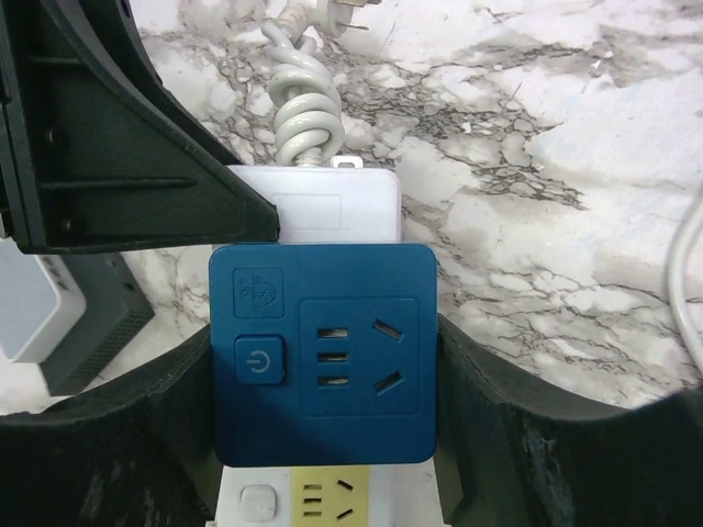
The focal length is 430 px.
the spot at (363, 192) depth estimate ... 177 mm.
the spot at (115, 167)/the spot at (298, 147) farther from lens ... The spot at (298, 147).
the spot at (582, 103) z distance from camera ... 267 mm.
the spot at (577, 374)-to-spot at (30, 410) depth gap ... 135 mm.
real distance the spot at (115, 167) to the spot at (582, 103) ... 264 mm.
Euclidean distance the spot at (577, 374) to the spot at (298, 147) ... 191 mm.
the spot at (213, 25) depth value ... 401 mm.
